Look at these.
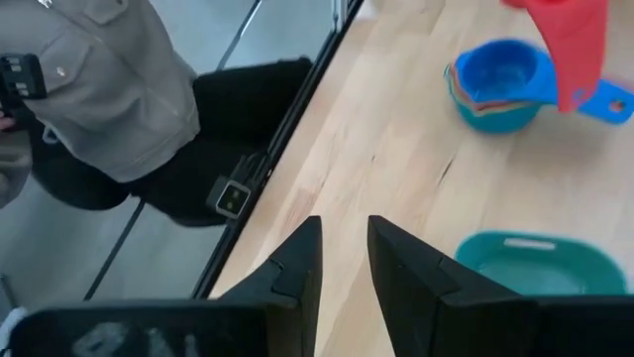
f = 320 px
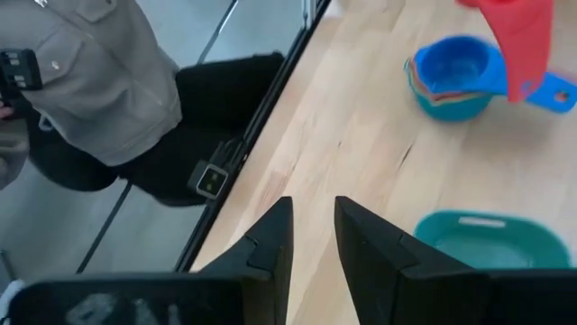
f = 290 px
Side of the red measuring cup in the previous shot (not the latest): right.
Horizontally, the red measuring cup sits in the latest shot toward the right.
